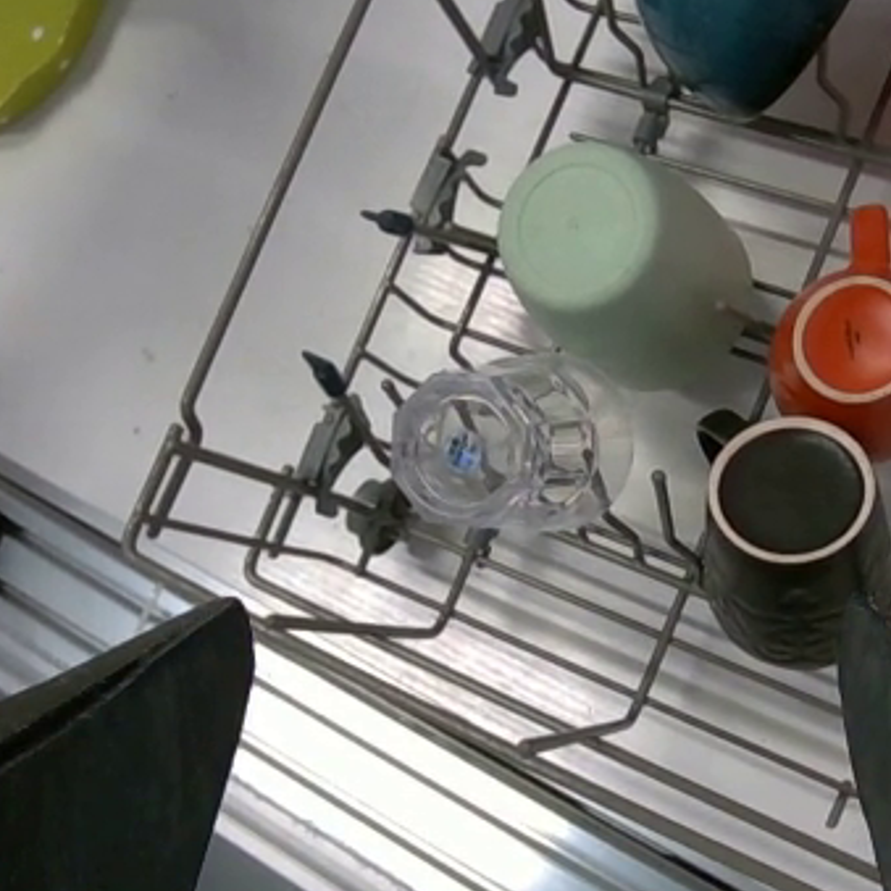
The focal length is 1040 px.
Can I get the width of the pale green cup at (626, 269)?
6.4 cm.
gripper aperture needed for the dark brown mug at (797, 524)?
5.6 cm.
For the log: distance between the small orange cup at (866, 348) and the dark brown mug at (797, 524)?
5.6 cm.
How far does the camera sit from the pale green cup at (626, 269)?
30.7 cm.
